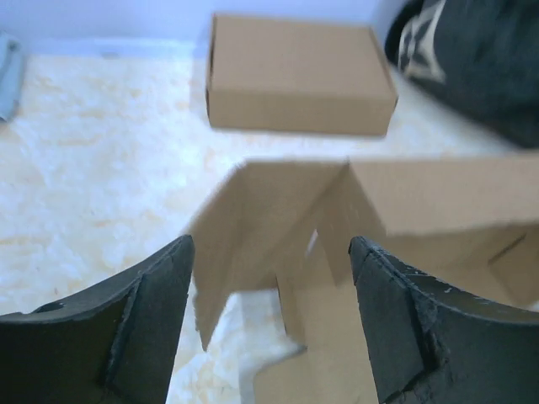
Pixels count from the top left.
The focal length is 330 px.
In this wrist-cam shot, is the cardboard box at column 290, row 76 on the left or the right side of the fingers?
right
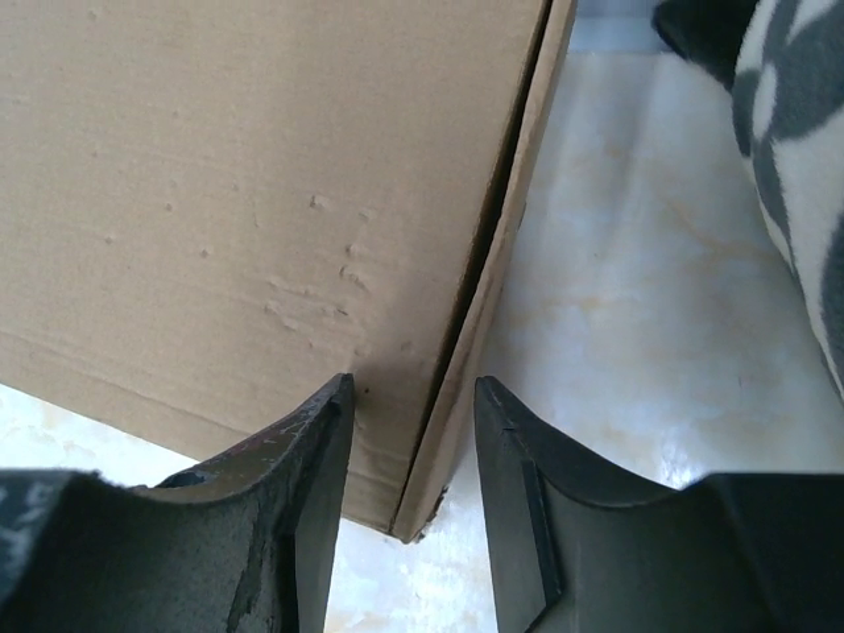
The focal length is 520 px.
In this wrist-cam shot, is the box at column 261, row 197 on the left or the right side of the fingers?
left
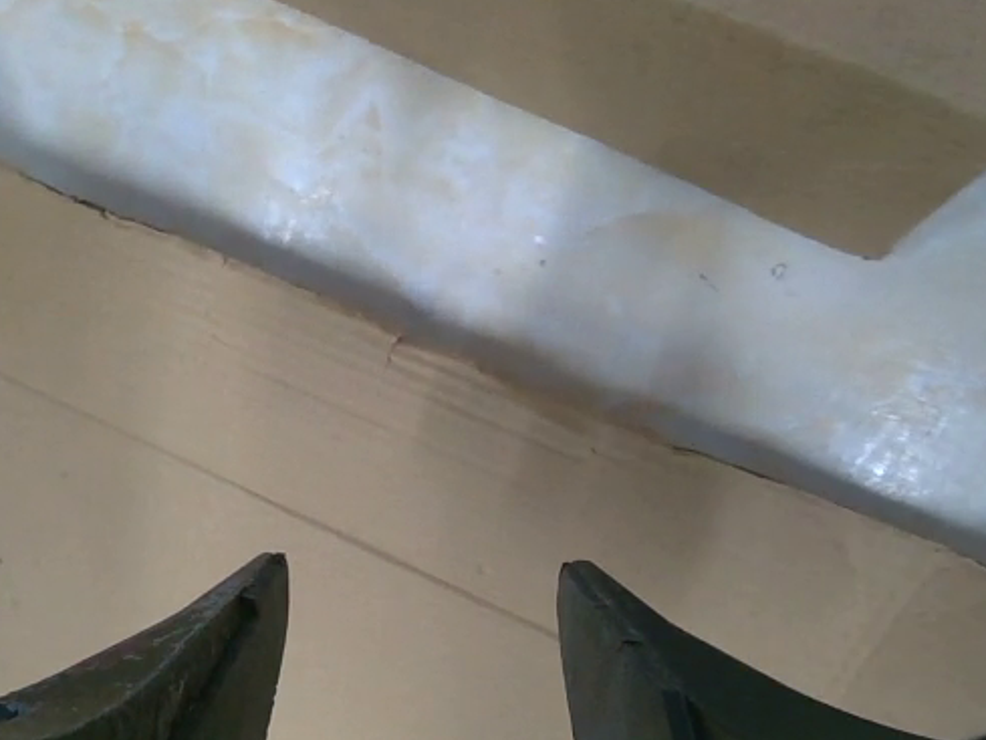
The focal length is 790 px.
In this wrist-cam shot, is the box at column 829, row 103 on the left or the right side of the fingers?
right
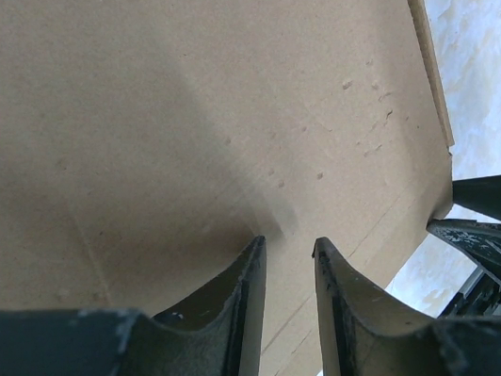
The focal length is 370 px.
In this wrist-cam shot, is the brown cardboard box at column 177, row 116 on the left or the right side of the fingers?
left
